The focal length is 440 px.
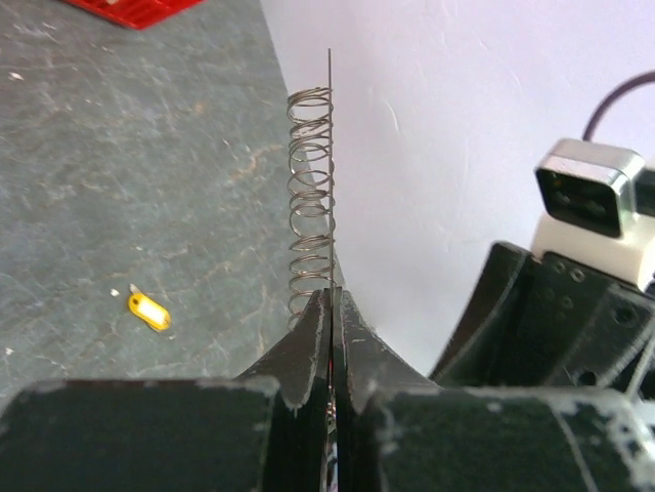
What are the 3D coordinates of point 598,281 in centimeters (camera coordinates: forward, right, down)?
(20.7, 13.0, 1.7)

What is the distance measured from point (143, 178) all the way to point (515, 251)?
388 mm

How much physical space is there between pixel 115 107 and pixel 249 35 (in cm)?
38.1

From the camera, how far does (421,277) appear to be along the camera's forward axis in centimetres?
80.0

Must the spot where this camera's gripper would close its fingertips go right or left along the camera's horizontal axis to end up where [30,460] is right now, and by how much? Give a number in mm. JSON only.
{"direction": "left", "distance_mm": 22}

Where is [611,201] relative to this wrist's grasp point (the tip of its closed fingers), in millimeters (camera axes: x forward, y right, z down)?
(47, 127, -39)

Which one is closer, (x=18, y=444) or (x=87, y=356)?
(x=18, y=444)

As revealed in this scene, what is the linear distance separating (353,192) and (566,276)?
63.7cm

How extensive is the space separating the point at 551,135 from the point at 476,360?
58.9 centimetres

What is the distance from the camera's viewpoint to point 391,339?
0.83 metres

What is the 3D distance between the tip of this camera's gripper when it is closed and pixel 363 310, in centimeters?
71.2

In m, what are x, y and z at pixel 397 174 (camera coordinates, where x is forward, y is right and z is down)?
(0.803, 0.128, -0.129)

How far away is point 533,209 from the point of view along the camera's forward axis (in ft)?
2.33

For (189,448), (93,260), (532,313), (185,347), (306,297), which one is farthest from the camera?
(306,297)

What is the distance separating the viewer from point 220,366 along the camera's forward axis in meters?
0.49

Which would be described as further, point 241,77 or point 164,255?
point 241,77

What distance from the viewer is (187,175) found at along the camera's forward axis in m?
0.53

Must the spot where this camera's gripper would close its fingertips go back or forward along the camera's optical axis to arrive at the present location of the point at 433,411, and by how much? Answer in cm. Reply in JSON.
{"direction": "back", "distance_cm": 11.7}

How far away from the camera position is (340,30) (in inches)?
32.59

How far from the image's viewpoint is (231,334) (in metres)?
0.52

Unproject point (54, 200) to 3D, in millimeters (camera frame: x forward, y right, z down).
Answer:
(381, -233, -39)

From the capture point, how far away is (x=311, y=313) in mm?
122

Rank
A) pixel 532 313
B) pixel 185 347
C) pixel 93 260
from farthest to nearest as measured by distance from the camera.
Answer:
pixel 185 347, pixel 93 260, pixel 532 313

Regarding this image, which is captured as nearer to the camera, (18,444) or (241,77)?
(18,444)

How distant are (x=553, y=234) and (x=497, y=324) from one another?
0.06 meters

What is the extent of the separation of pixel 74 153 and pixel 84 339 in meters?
0.17

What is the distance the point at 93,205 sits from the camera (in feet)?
1.35
